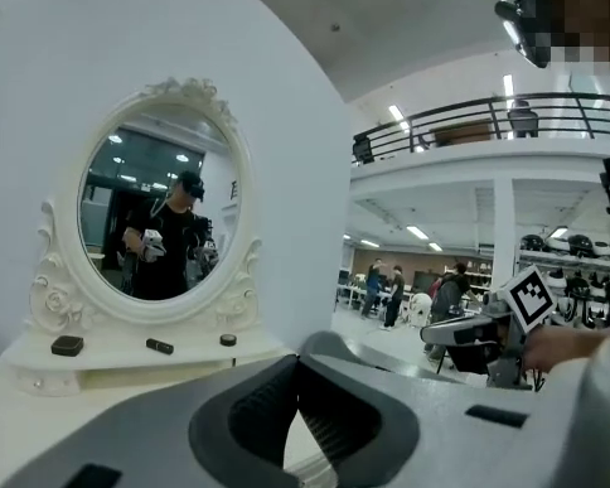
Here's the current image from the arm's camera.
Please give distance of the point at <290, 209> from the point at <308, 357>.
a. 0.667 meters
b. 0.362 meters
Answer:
a
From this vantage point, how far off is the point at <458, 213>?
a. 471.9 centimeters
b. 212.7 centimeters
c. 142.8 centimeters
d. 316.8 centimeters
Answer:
d
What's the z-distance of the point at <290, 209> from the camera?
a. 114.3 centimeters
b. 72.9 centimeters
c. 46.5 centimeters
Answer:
b
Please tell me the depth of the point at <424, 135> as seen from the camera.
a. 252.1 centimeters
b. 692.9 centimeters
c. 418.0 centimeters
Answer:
a
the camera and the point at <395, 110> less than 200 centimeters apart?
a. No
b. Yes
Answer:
a
